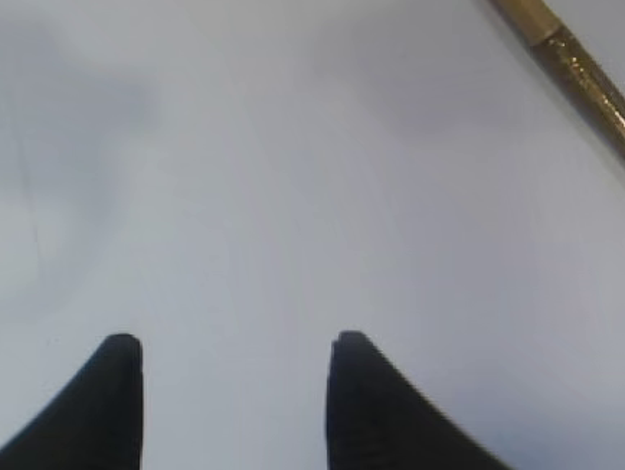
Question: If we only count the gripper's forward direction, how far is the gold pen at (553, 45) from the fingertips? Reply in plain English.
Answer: The gripper's remaining advance to be level with the gold pen at (553, 45) is 160 mm.

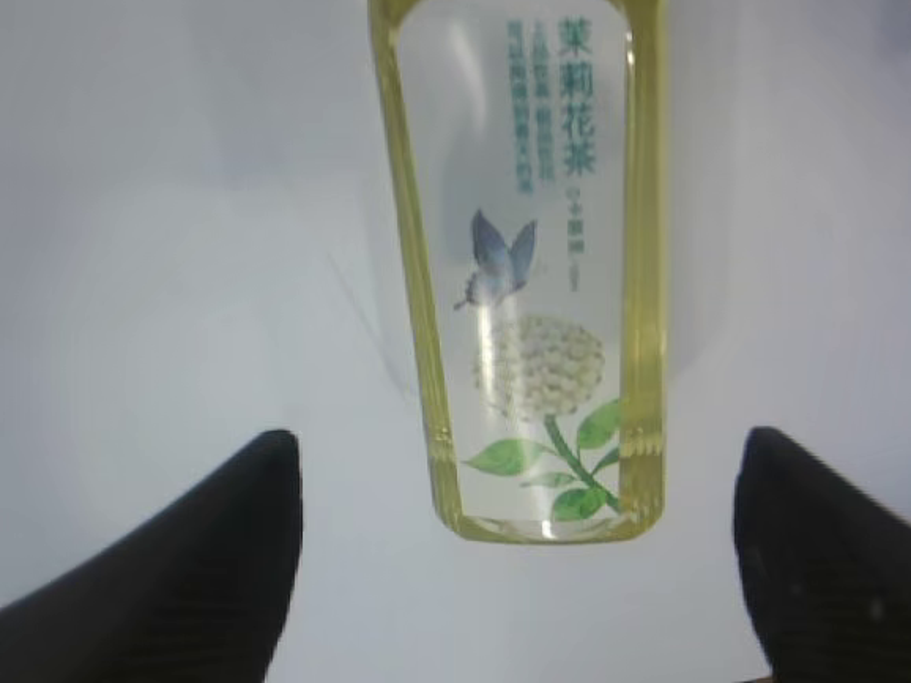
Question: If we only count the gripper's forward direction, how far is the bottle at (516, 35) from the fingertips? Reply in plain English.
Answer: The gripper's remaining advance to be level with the bottle at (516, 35) is 47 mm.

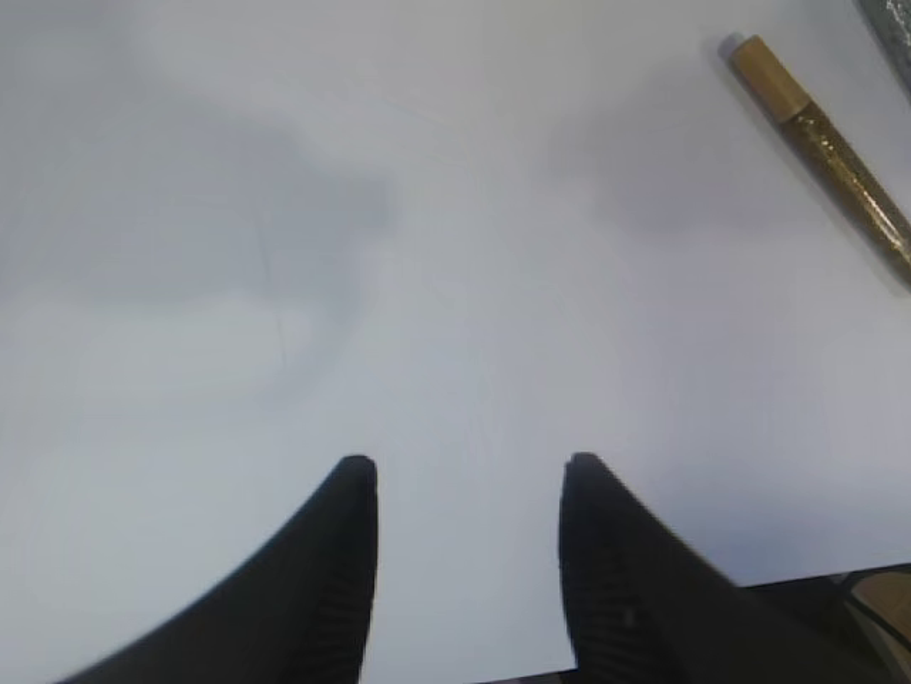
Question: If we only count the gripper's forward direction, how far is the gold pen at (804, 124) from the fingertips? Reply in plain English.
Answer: The gripper's remaining advance to be level with the gold pen at (804, 124) is 158 mm.

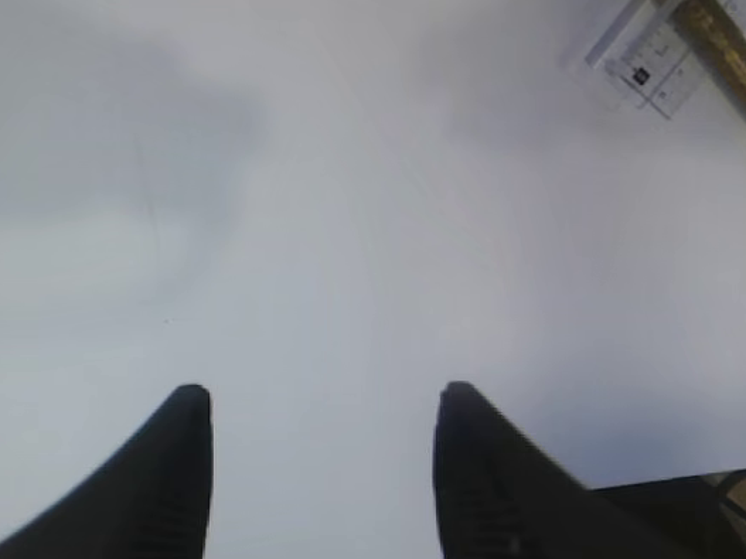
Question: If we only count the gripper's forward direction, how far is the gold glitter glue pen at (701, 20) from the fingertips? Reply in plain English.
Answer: The gripper's remaining advance to be level with the gold glitter glue pen at (701, 20) is 153 mm.

